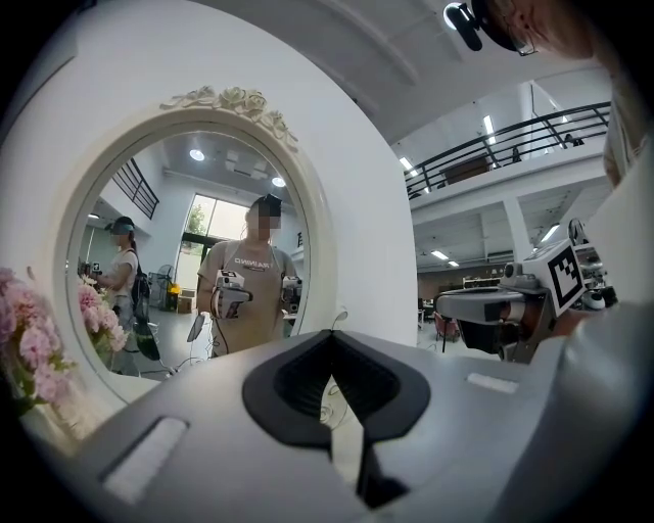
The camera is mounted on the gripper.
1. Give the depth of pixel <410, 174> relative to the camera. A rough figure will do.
About 290 centimeters
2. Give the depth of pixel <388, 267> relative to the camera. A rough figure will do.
About 53 centimeters
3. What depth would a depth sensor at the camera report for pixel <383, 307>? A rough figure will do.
About 48 centimeters
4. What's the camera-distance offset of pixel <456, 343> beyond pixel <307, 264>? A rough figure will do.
About 277 centimeters
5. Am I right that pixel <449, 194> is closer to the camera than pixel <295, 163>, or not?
No
